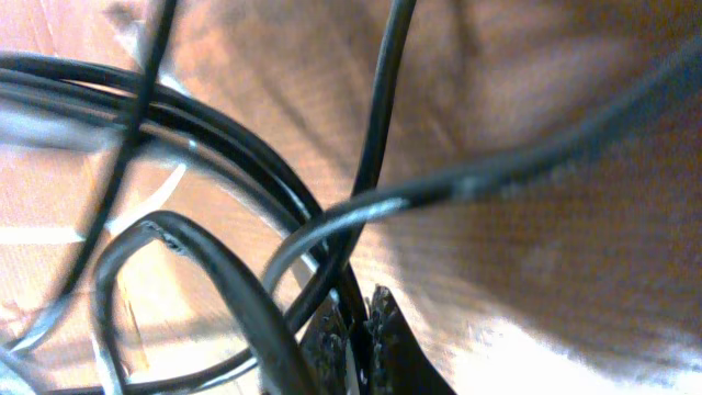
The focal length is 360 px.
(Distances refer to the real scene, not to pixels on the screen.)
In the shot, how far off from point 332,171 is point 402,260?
1.61 inches

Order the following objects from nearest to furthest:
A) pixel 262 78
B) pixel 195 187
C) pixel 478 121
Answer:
pixel 478 121 → pixel 262 78 → pixel 195 187

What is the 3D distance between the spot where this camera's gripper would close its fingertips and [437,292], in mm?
31

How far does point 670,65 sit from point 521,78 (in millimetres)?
24

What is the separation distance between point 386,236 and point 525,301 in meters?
0.046

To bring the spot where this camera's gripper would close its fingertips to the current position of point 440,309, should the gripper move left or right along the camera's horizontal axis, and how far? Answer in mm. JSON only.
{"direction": "right", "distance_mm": 28}

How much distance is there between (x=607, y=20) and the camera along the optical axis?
0.208 ft

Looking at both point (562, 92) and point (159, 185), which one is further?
point (159, 185)

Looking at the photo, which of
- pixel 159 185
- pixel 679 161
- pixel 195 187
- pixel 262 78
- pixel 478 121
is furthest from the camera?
pixel 159 185

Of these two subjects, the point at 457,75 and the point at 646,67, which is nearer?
the point at 646,67

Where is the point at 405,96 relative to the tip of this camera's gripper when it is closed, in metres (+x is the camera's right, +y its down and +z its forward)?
(0.016, -0.063, 0.005)

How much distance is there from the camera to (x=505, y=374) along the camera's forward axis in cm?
9.6

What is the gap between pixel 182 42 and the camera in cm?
21.0

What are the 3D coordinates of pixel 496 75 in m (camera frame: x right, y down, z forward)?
(0.034, -0.027, 0.080)

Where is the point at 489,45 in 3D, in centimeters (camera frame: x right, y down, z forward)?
(3.2, -3.4, 7.9)

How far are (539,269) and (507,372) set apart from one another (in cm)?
3.3

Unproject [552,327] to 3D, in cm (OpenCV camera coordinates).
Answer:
(4.9, 3.1, 8.4)

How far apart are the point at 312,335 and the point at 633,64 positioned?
79 millimetres

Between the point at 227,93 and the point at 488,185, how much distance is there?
0.470 feet

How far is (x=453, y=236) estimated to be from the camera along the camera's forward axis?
0.323ft

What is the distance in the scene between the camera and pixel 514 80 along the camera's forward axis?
3.04 inches

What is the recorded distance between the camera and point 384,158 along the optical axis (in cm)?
11.1

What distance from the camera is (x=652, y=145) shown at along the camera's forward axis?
2.46 inches

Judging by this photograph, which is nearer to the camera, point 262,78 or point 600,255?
point 600,255

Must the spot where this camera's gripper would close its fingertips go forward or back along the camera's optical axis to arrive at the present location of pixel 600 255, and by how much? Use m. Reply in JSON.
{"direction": "back", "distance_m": 0.022}

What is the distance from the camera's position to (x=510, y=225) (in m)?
0.086

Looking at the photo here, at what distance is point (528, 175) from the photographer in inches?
3.14
